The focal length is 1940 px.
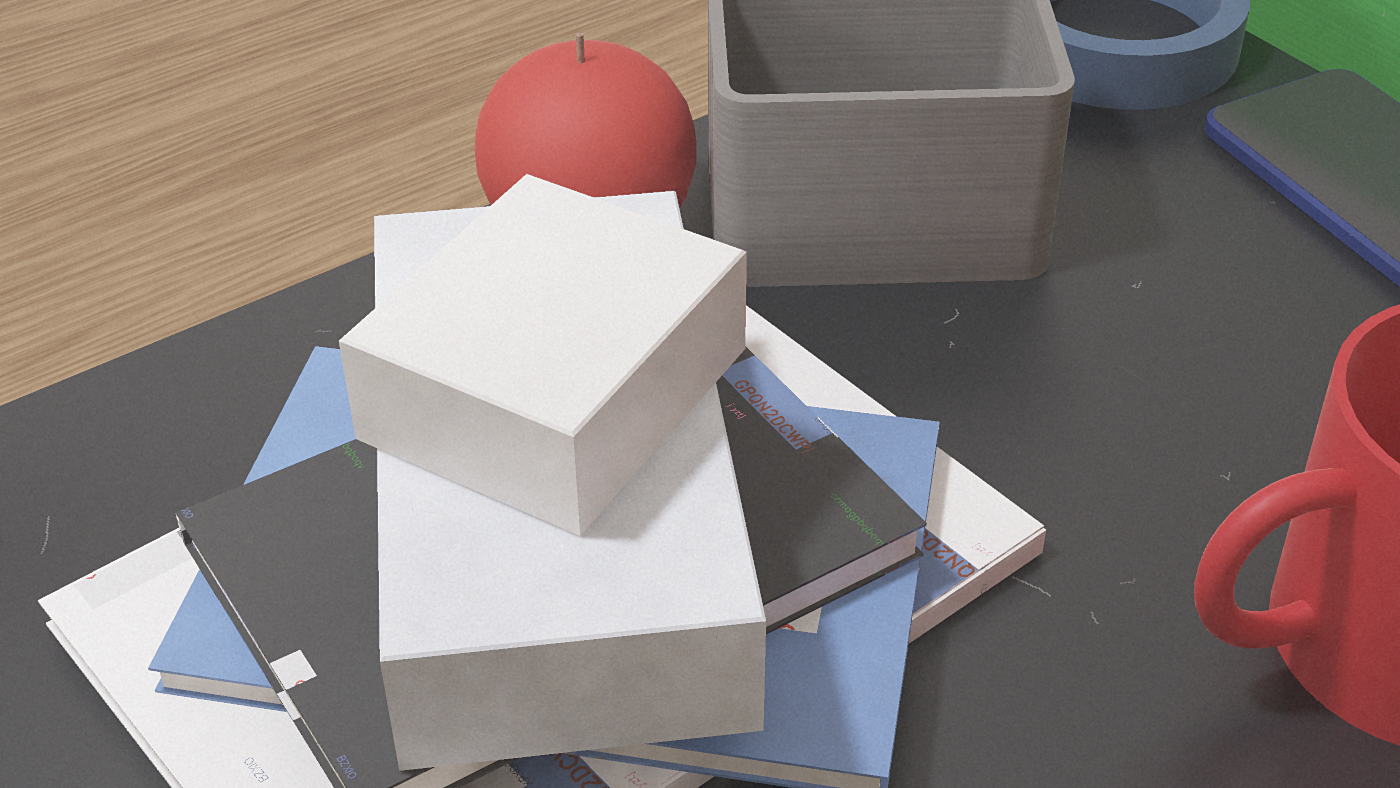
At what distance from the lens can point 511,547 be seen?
0.466 metres

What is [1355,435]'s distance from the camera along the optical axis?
478mm

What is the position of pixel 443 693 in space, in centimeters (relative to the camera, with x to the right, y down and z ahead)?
(-6.0, 6.9, 45.1)

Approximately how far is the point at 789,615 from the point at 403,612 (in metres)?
0.117

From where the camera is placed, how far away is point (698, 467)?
0.486 m

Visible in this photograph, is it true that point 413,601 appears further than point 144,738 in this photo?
No

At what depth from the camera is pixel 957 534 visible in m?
0.558

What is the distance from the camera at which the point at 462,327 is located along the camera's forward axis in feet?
1.555

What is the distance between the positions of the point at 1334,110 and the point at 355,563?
0.416 metres

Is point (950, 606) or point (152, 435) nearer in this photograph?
point (950, 606)

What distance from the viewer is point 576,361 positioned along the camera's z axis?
464 millimetres

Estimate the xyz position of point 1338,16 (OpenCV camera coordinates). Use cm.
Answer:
(26.8, -15.8, 81.5)

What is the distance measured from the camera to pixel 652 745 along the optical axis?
1.619 feet

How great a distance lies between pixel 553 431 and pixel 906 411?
0.193 meters

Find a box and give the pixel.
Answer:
(547,350)

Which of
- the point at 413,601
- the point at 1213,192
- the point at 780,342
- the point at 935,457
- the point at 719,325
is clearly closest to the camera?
the point at 413,601

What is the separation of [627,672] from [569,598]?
0.072 ft

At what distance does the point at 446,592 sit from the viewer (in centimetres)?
45.5
